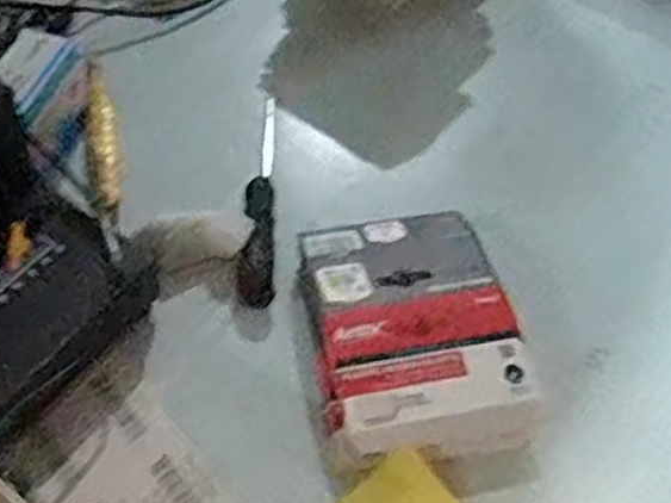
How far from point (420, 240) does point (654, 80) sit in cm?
26.5

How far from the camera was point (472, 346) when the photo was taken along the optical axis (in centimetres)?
45.9

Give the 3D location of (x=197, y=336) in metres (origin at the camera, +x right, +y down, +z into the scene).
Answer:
(-0.078, 0.048, 0.486)

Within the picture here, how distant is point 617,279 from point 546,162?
0.097 meters

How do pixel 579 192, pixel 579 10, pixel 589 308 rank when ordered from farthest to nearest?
pixel 579 10 → pixel 579 192 → pixel 589 308

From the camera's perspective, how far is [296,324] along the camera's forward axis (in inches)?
19.34

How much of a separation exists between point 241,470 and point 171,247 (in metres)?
0.135

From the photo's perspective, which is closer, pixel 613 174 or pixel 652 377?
pixel 652 377

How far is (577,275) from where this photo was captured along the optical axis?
1.740 feet

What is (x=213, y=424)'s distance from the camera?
0.461 m

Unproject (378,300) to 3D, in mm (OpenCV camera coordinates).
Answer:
(23, 27, 468)

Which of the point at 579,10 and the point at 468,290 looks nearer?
the point at 468,290

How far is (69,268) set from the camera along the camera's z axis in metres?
0.468

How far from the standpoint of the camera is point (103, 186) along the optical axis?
0.535 meters

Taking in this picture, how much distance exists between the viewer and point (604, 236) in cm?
55.4

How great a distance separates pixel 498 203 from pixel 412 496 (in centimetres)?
20.3

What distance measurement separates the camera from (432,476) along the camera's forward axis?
0.440 metres

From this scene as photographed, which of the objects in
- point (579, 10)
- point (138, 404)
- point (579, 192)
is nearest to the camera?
point (138, 404)

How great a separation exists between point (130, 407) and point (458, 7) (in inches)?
15.68

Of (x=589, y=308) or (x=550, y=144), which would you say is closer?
(x=589, y=308)

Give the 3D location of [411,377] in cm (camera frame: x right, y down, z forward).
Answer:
(3.9, 6.4, 44.7)

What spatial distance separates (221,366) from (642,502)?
0.232m

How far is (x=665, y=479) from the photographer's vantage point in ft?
1.512
